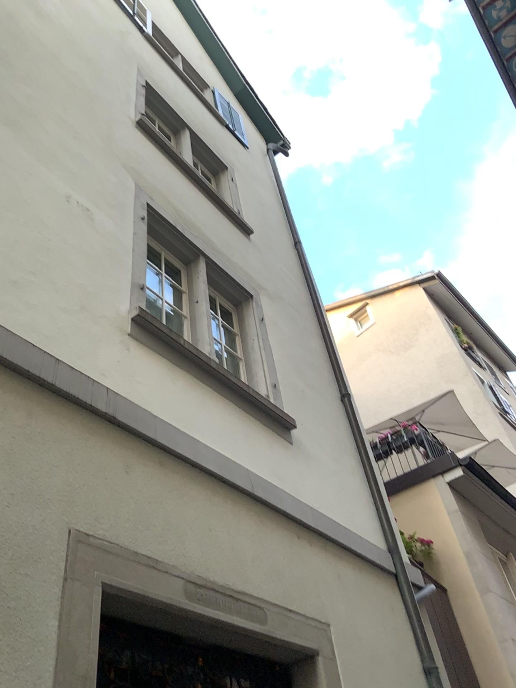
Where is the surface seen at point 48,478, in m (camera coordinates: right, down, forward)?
(-0.90, 0.58, 2.46)

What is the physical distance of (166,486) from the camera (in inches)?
121

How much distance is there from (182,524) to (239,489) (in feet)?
2.15

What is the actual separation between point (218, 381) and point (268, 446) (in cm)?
65

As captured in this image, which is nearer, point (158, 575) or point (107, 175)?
point (158, 575)

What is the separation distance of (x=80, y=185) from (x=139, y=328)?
121 centimetres

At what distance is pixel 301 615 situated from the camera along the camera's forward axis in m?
3.44

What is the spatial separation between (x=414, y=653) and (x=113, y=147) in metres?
4.72

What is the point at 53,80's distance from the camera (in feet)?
15.1

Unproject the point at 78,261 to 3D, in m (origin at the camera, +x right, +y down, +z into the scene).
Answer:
(-1.12, -0.51, 3.57)

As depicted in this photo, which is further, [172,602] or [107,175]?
[107,175]

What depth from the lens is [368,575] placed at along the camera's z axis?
4449 millimetres

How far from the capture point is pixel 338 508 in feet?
16.4

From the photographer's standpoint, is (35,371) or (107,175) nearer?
(35,371)

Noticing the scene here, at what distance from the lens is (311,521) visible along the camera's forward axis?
4.07 m

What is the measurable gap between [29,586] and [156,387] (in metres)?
1.55

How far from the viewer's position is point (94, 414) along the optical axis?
2.89 metres

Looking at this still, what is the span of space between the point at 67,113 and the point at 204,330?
2019 millimetres

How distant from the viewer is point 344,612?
3869mm

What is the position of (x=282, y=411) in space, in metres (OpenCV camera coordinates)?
(0.19, 0.57, 4.80)

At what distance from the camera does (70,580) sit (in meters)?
2.28
